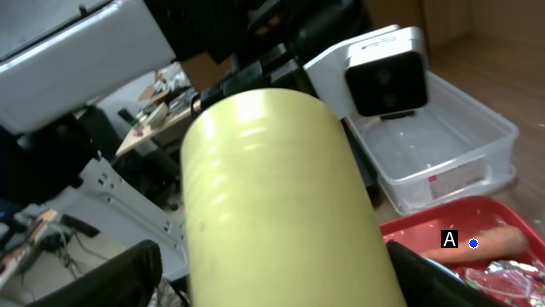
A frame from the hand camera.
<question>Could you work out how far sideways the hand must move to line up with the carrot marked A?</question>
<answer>Something like 26.8 cm to the right.</answer>
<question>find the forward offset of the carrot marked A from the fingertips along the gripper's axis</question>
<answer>I'd say 21.0 cm.</answer>
